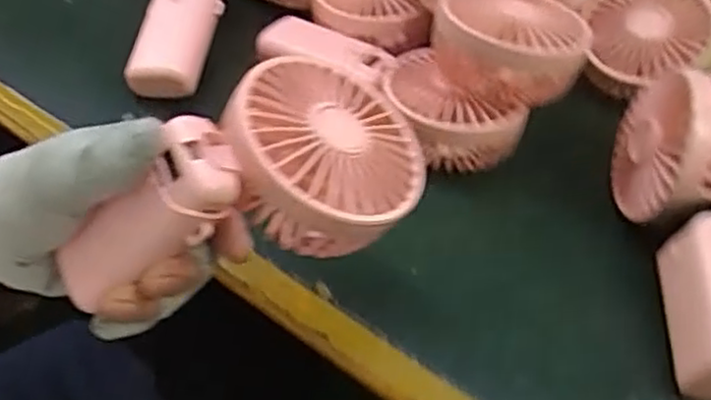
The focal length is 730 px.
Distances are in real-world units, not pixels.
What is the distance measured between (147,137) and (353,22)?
0.273 metres

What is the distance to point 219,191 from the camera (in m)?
0.279

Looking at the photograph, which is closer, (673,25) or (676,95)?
(676,95)

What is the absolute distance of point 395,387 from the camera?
0.352 meters

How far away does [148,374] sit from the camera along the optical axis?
0.491 meters

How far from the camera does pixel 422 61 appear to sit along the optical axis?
466 mm

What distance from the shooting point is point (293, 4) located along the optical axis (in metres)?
0.550

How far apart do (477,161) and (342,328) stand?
146 mm

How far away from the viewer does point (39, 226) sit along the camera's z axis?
299 millimetres

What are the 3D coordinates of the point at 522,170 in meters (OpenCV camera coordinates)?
(0.105, -0.019, 0.461)

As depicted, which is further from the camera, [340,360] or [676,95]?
[676,95]

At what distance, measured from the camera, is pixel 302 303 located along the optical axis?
37.7 centimetres

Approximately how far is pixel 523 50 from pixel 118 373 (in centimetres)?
33.2

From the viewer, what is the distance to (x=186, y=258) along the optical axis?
29.9 centimetres

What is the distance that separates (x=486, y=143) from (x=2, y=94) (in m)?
0.311

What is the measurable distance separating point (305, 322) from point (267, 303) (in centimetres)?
2.3

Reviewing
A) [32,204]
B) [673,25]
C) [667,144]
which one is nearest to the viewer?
[32,204]

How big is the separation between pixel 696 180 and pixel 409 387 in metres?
0.186

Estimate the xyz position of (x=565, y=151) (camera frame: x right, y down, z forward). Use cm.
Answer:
(13.5, -3.1, 47.1)

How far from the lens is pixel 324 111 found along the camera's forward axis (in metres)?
0.316

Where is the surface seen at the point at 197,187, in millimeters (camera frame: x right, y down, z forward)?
(-61, -5, 277)

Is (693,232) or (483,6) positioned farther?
(483,6)

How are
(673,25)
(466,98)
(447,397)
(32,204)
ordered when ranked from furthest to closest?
1. (673,25)
2. (466,98)
3. (447,397)
4. (32,204)
